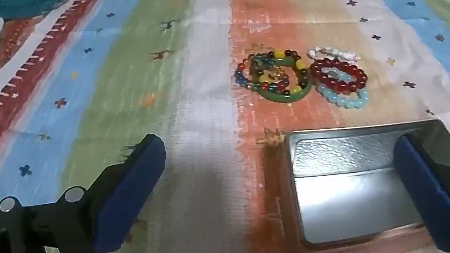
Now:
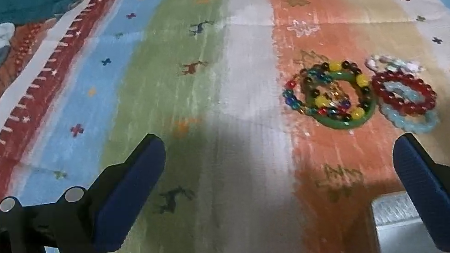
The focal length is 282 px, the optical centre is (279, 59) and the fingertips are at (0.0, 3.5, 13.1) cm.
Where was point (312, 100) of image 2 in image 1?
[257, 78]
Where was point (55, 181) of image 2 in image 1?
[40, 142]
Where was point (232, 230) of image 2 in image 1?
[184, 176]
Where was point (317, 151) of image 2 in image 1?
[258, 117]
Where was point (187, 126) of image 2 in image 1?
[153, 99]
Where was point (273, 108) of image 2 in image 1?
[224, 85]
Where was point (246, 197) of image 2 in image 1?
[197, 151]
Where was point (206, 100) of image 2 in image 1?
[170, 79]
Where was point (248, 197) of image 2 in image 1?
[198, 151]
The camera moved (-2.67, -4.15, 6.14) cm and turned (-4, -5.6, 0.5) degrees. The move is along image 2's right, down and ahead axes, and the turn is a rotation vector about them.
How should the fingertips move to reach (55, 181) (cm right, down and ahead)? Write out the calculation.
Same point in image 1: (40, 142)
Lens distortion: too large to triangulate
Estimated depth ≈ 19.4 cm
Right of the camera ≈ -22.3 cm
Down from the camera ≈ 12.2 cm
From the fingertips = (right, down, depth) − fingertips = (-22.3, 12.2, 19.4) − (0.0, 3.5, 13.1) = (-22.3, 8.7, 6.3) cm
Would closing now pinch that exact spot? no
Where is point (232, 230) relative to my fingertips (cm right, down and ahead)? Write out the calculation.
Same point in image 1: (184, 176)
Lens distortion: too large to triangulate
Estimated depth ≈ 18.5 cm
Right of the camera ≈ -3.6 cm
Down from the camera ≈ 13.1 cm
From the fingertips = (right, down, depth) − fingertips = (-3.6, 13.1, 18.5) − (0.0, 3.5, 13.1) = (-3.6, 9.6, 5.4) cm
Would closing now pinch that exact spot? no
